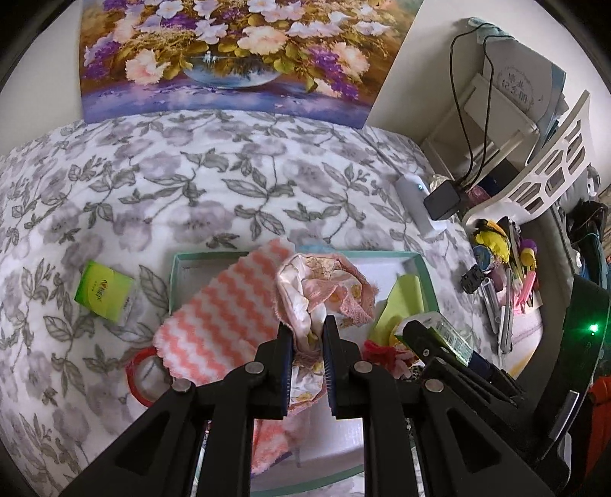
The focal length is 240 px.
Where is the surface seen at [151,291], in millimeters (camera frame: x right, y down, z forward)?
(-152, 28, 197)

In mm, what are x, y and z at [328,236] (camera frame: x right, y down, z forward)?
(30, -32, 289)

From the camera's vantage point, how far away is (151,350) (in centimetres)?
16.3

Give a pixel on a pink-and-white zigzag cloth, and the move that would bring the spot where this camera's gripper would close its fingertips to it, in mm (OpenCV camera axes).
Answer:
(218, 321), offset (-68, 12, 43)

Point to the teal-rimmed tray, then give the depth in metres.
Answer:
(424,275), 0.279 metres

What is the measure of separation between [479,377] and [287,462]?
0.184 meters

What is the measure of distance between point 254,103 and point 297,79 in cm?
8.8

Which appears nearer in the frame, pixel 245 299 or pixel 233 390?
pixel 233 390

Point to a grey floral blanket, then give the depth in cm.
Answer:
(191,191), 25.5 cm

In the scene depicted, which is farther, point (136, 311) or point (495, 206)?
point (495, 206)

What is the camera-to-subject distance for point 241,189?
27.8cm

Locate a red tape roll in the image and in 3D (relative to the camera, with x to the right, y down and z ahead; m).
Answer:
[143, 377], at (-0.149, 0.106, 0.161)

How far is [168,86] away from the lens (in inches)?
10.49

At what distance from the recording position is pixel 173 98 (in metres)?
0.290

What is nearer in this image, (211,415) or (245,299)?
(211,415)

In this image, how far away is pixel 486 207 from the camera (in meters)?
0.363

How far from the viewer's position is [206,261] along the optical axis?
0.696 ft

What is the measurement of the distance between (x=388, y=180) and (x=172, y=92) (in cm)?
42.0

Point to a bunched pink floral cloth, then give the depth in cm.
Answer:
(325, 291), 11.5 cm

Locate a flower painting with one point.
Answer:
(237, 54)

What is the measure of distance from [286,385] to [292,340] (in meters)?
0.029

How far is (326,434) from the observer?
187mm

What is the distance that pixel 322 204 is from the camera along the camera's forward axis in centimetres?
30.7
